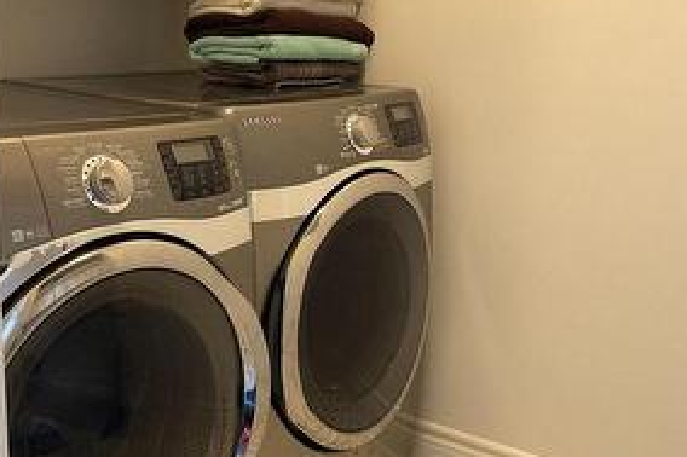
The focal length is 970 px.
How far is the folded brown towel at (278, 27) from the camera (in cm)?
190.3
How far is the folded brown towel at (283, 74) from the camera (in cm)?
193.6
